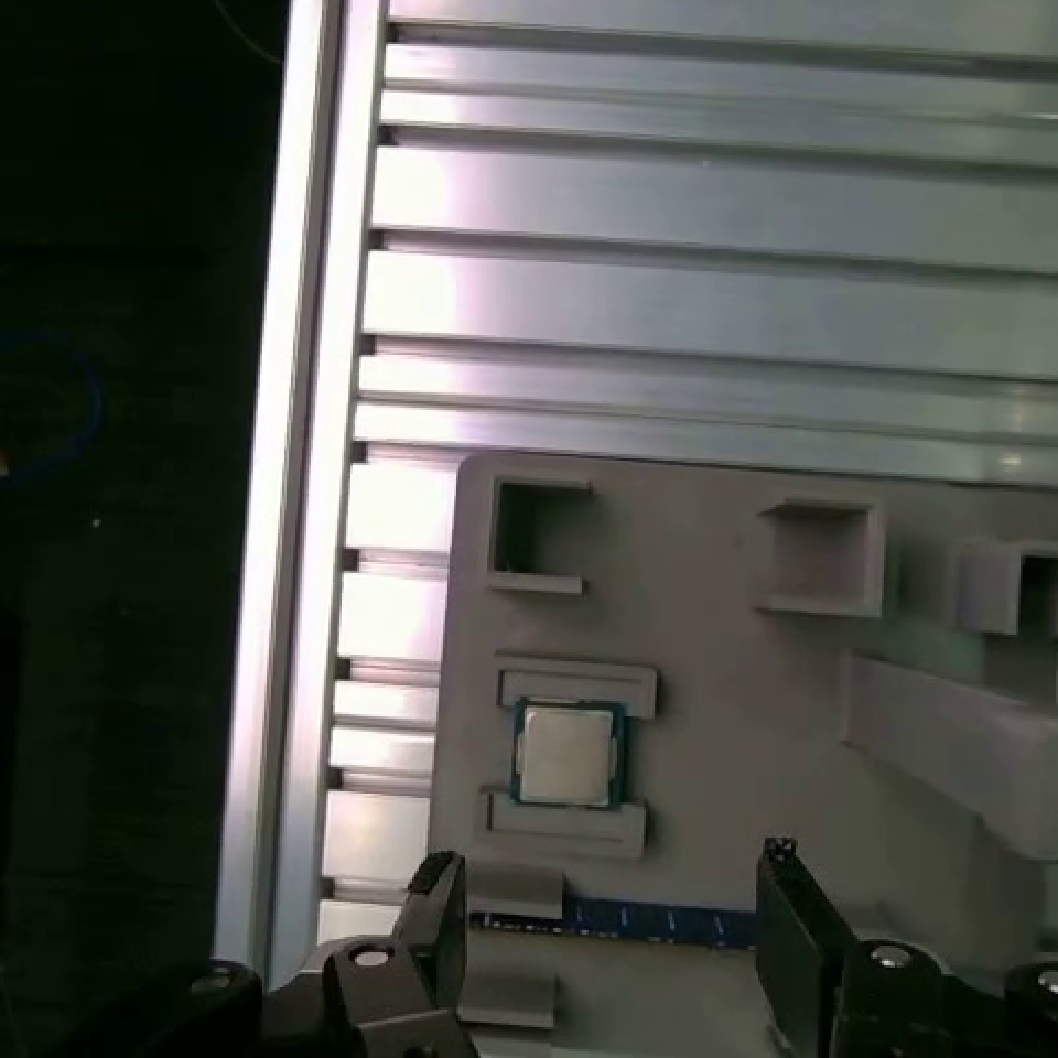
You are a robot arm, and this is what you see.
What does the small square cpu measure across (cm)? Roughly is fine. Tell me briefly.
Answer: The real-world width of the small square cpu is close to 4 centimeters.
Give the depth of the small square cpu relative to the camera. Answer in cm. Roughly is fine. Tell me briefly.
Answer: The small square cpu sits 30 centimeters from the camera.
